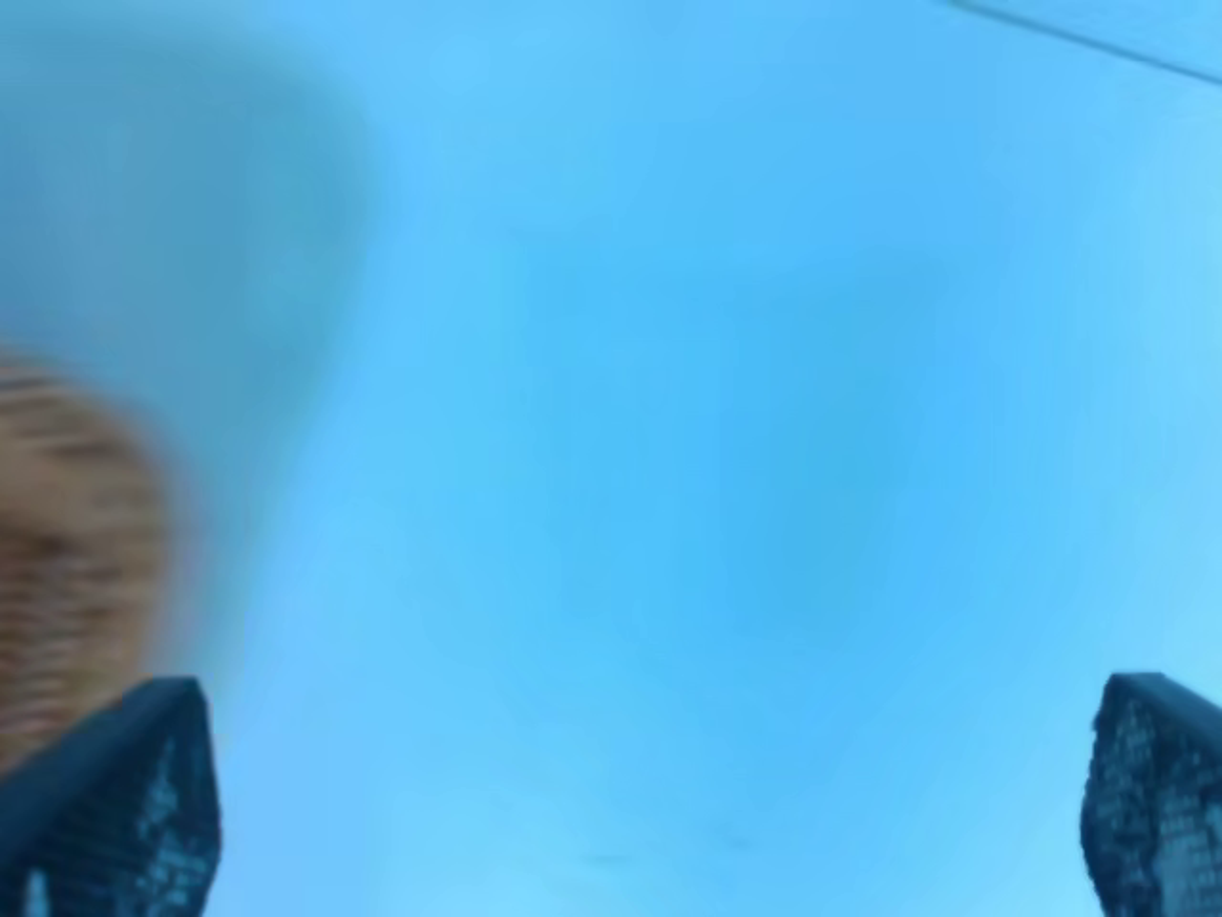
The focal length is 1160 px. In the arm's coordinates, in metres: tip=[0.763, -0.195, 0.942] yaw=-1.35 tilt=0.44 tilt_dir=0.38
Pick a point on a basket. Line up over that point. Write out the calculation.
Basket: at (67, 554)
Going straight down, the gripper lands at: (652, 598)
Offset right in the image ≈ -0.145 m
Offset up in the image ≈ 0.013 m
Image right, in the arm's axes = (cos(yaw), sin(yaw)) = (cos(-1.35), sin(-1.35)) = (0.219, -0.976)
Image up, in the arm's axes = (-sin(yaw), cos(yaw)) = (0.976, 0.219)
Move = offset right × image right + offset up × image up = -0.145 × (0.219, -0.976) + 0.013 × (0.976, 0.219) = (-0.019, 0.144) m
Goal = tip + move = (0.763, -0.195) + (-0.019, 0.144) = (0.744, -0.051) m
Length of the move = √((-0.019)² + 0.144²) = 0.145 m
Lined up to begin with (within 0.02 m)? 0.145 ≥ 0.02, so no
